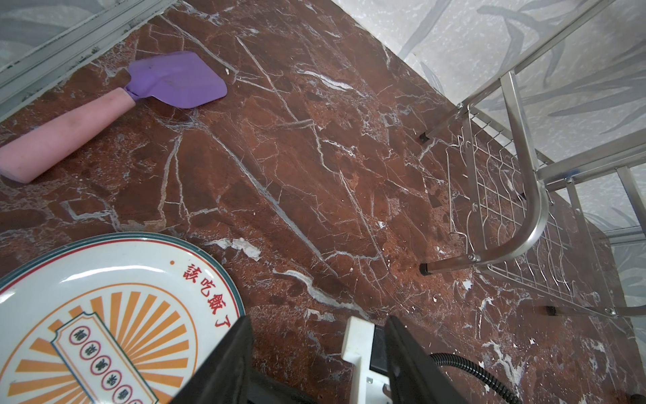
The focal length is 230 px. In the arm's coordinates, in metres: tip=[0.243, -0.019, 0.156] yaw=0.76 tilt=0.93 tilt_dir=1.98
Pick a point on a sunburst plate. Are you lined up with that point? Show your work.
Sunburst plate: pixel (104, 315)
Where the gripper would land if it went straight down: (254, 314)
Error right in the image ~ -0.113 m
Error up in the image ~ 0.001 m
Image right, in the arm's axes = (cos(yaw), sin(yaw)) = (cos(0.76), sin(0.76)) = (0.725, 0.689)
Image up, in the arm's axes = (-sin(yaw), cos(yaw)) = (-0.689, 0.725)
Move = error right * image right + error up * image up = -0.113 * (0.725, 0.689) + 0.001 * (-0.689, 0.725) = (-0.083, -0.077) m
New position = tip + move = (0.243, -0.019) + (-0.083, -0.077) = (0.160, -0.096) m
Length of the move = sqrt((-0.083)**2 + (-0.077)**2) = 0.113 m
Lined up (within 0.02 m)? 0.113 >= 0.02, so no
